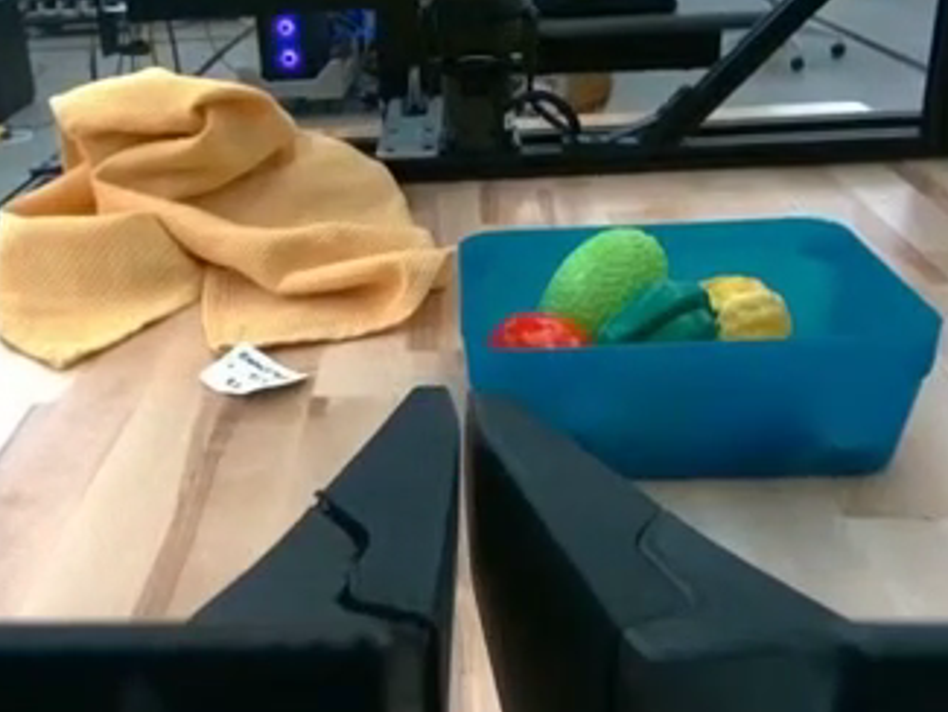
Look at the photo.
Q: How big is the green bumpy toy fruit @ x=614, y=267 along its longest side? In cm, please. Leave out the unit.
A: 6.0
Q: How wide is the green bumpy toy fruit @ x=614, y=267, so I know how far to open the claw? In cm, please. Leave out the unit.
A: 3.8
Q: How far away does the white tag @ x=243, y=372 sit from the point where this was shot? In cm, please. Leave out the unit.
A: 51.5
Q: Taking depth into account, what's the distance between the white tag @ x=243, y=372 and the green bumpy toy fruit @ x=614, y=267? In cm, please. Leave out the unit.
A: 20.4
